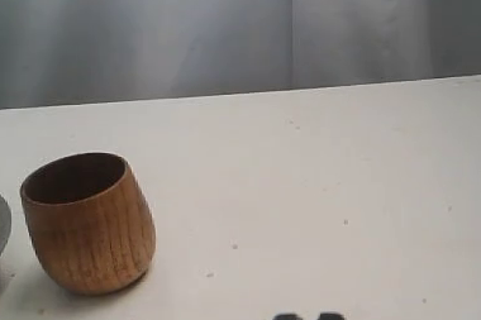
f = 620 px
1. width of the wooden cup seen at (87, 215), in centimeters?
7.3 cm.
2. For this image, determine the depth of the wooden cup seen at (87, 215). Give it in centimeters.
37.2 cm.
